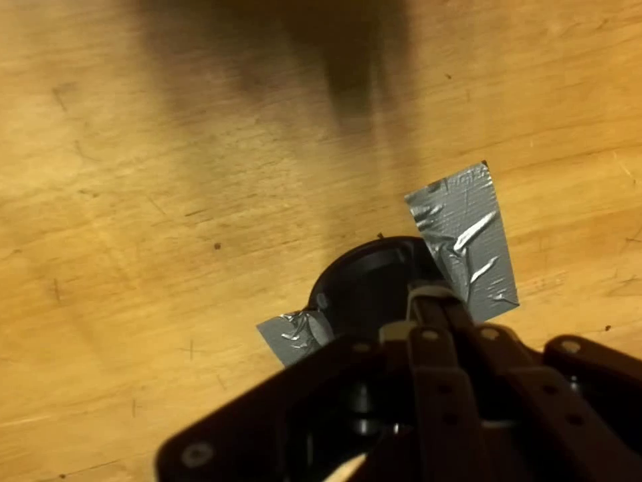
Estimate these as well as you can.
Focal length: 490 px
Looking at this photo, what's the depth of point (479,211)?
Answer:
28.3 centimeters
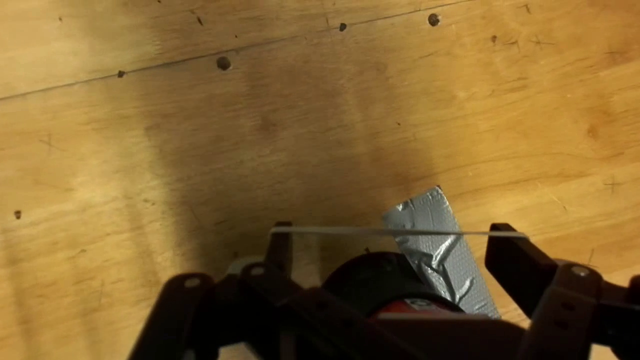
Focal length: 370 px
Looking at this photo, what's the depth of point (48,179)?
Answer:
24.0 centimeters
